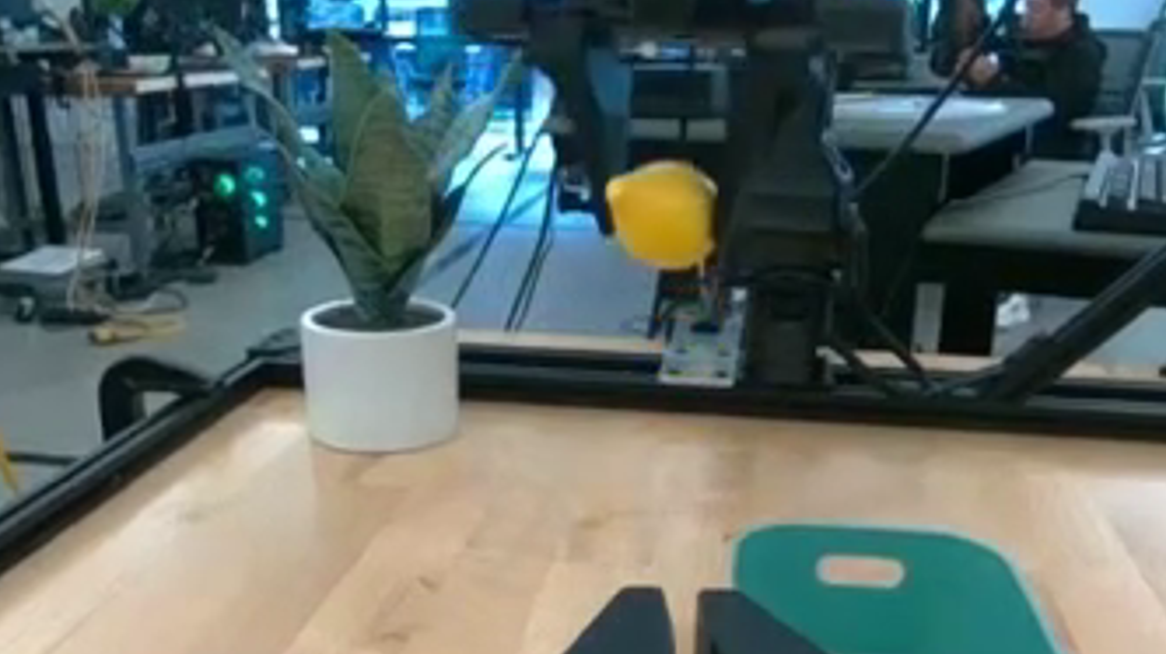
- Which side of the yellow lemon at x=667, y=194 needs a block so the potted plant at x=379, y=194 can't slide sideways into it, left or right, from the camera's view?
A: right
B: left
- B: left
- Which side of the yellow lemon needs a block so the potted plant can't slide sideways into it, left or right, from the camera's view?
A: right
B: left
- B: left
